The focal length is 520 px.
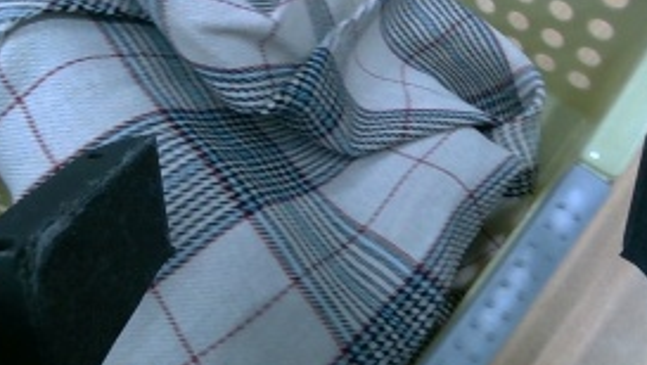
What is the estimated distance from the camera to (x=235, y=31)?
0.434ft

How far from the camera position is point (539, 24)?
18.3 centimetres

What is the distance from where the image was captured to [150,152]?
89 mm

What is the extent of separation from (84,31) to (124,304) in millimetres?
82

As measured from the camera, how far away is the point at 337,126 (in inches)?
6.19

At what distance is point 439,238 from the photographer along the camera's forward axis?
5.77 inches

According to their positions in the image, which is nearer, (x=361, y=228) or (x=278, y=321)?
(x=278, y=321)

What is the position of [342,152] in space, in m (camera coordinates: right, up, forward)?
(0.006, 0.010, 0.165)

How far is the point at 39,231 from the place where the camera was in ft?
0.213

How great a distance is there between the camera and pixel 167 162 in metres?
0.127

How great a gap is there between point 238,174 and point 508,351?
0.126m

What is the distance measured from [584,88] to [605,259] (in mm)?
66

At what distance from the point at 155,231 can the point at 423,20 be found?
138 mm

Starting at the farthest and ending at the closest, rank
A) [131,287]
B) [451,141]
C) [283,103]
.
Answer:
[451,141], [283,103], [131,287]

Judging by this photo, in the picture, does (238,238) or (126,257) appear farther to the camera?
(238,238)

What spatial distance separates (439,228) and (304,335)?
0.051 meters

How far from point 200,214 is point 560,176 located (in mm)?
91

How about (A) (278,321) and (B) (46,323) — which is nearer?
(B) (46,323)

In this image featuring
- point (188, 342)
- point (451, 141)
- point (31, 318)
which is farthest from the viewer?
point (451, 141)

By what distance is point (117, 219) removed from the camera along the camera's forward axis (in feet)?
0.260

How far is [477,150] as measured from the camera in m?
0.161

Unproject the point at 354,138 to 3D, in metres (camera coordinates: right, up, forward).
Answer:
(0.010, 0.014, 0.164)

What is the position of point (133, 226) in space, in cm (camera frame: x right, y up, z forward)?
(-3.0, -0.7, 8.4)
